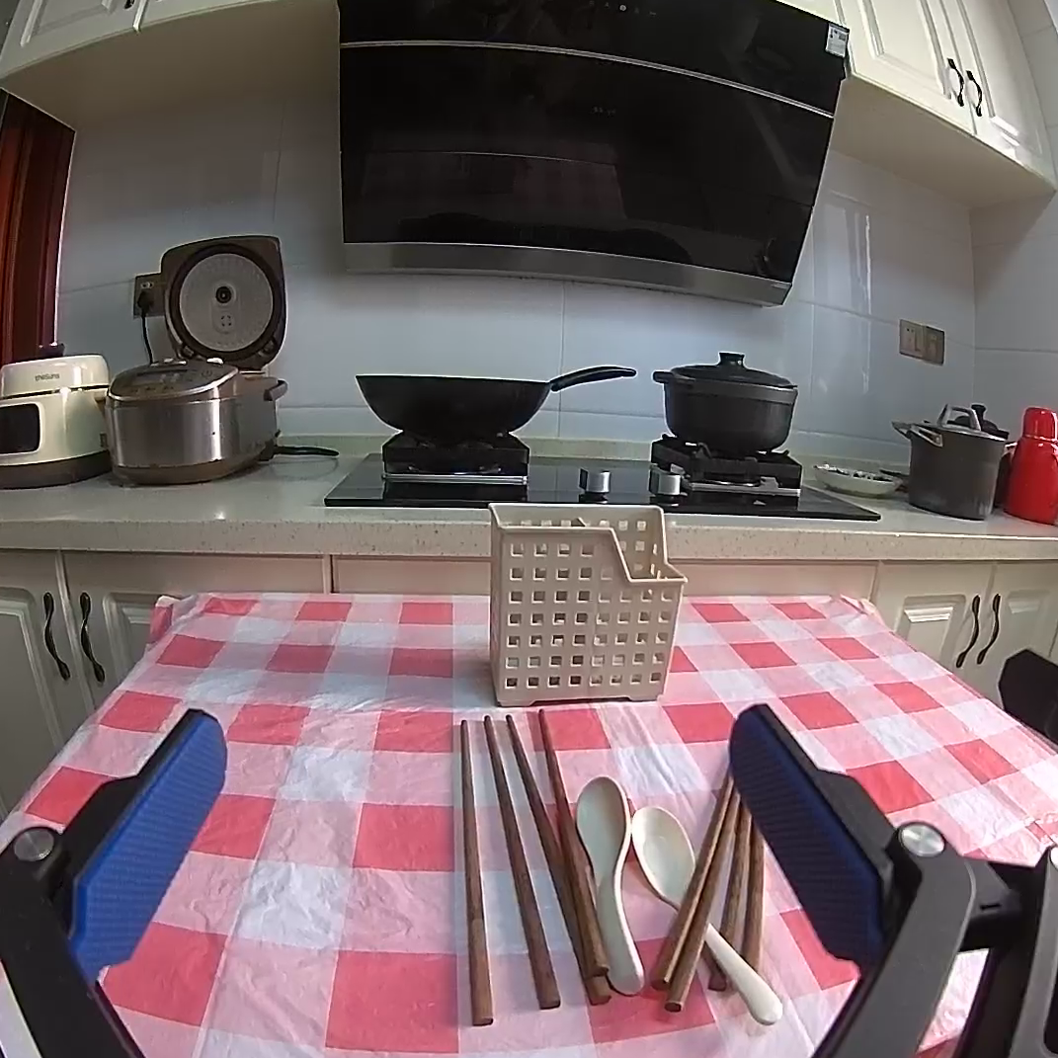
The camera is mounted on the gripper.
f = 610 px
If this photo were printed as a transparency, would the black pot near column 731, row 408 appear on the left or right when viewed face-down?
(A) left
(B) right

(A)

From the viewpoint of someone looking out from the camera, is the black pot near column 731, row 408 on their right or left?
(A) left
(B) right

(B)

